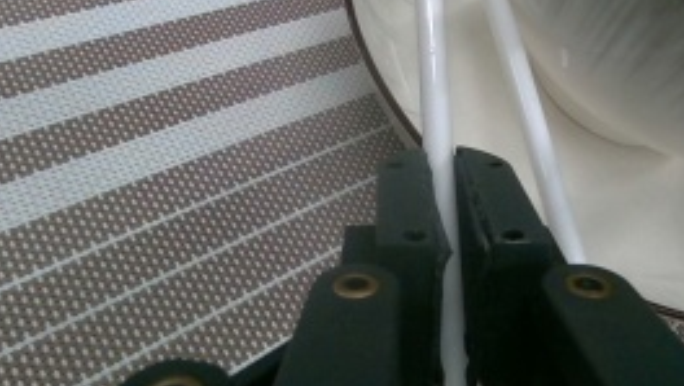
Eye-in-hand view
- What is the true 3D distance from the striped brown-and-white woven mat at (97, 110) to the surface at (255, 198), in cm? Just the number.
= 4.5
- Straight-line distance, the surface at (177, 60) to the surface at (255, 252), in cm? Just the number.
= 6.0
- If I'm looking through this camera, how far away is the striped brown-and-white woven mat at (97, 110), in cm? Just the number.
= 14.4
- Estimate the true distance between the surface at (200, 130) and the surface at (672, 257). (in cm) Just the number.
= 13.2
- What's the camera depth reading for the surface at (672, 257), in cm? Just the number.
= 15.0
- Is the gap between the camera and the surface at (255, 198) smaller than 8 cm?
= no
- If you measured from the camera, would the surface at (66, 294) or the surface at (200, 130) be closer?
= surface at (66, 294)
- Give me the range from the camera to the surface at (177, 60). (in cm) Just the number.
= 15.6
